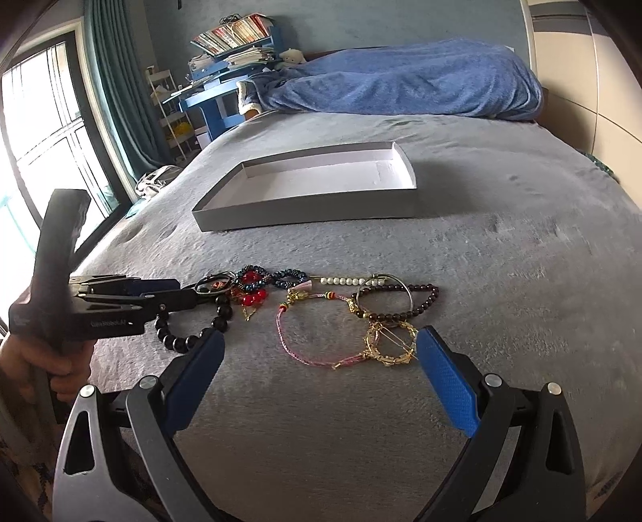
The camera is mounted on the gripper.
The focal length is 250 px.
Is the grey box tray near <304, 213> or is the spot at <233, 338> the farther one from the camera? Answer in a sentence. -> My answer is the grey box tray near <304, 213>.
Between the blue blanket near <401, 80> and the spot at <233, 338>, how far is it in cm? Answer in a sentence. -> It's about 107.8cm.
how far the spot at <401, 103> from the grey box tray near <304, 213>
In cm, please. Answer in a sentence. -> That's roughly 85.9cm.
So how far away from us is the spot at <224, 229> in this picture in cm? Tell me briefly. -> Looks like 32.0cm.
Tell me how far into the scene the blue blanket near <401, 80> sits, measured from the camera. In cm, please. Answer in a sentence. -> The blue blanket near <401, 80> sits about 76.7cm away.
Which of the spot at <401, 103> and the spot at <417, 286> is at the front, depth-wise? Answer in a sentence. -> The spot at <417, 286> is the nearer one.
